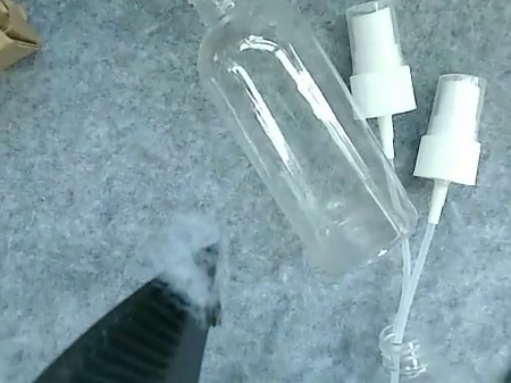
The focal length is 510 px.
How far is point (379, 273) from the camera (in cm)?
22.0
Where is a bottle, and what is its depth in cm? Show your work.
Location: (298, 133)
Edges: (238, 144), (343, 82)
Size in pixels = sqrt((343 - 238)^2 + (144 - 82)^2) = 122 px
Actual size ≈ 4.8 cm
Depth = focal length * actual size / size in pixels = 510 * 4.8 / 122 = 20.1 cm
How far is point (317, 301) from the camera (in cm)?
21.8
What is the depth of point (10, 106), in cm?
18.8
